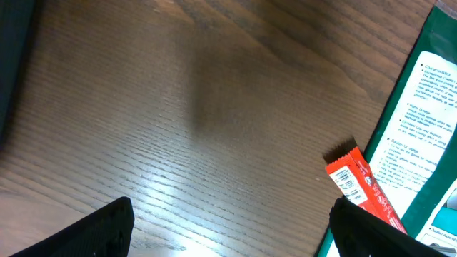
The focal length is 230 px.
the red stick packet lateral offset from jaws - right 9.9 cm
